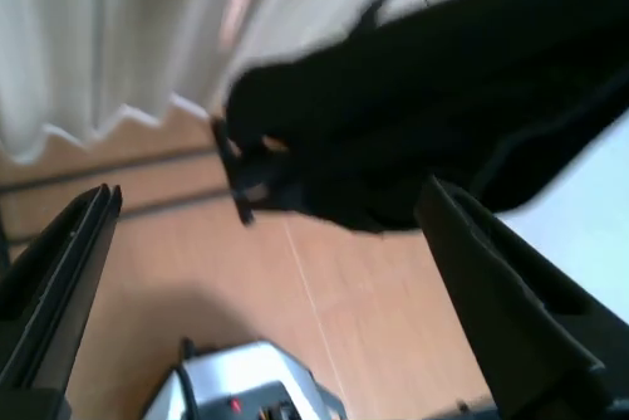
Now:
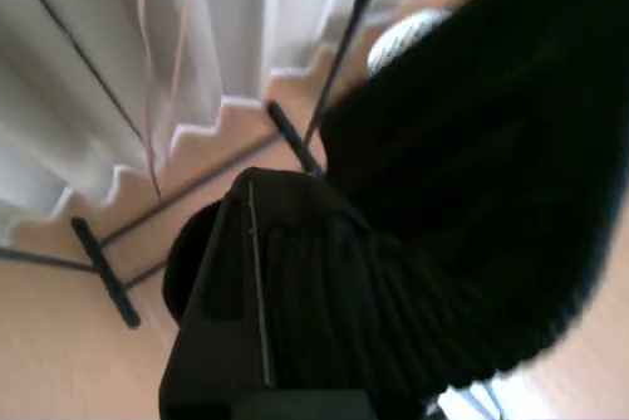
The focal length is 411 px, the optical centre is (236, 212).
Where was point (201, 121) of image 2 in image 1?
[152, 109]
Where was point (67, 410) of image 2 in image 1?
out of view
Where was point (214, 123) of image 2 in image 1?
[160, 116]
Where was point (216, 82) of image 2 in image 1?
[179, 77]
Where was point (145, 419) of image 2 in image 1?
out of view
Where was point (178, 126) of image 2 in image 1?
[125, 107]
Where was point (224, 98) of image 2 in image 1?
[173, 97]
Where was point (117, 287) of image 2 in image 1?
[2, 239]
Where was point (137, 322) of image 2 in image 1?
hidden
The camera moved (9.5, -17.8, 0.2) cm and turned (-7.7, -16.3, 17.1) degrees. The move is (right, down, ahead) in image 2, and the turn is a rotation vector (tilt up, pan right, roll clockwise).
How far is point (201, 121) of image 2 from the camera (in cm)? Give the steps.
In image 1: (152, 109)
Lens distortion: small
Corrected for the turn = (152, 109) rotated by (7.7, 16.3, -17.1) degrees = (232, 65)
Parallax in y = 65 - 121 = -56 px
Pixels from centre = 65 - 212 = -147 px
Depth = (focal length * move down - pixels from centre * move ahead) / parallax = (411 * (-17.8) - (-147) * 0.2) / (-56) = (-7315.8 - (-29.4)) / (-56) = -7286.4 / (-56) = 130.1 cm
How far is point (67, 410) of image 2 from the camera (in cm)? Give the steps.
In image 1: out of view, so can't triangulate
Depth: about 123.3 cm
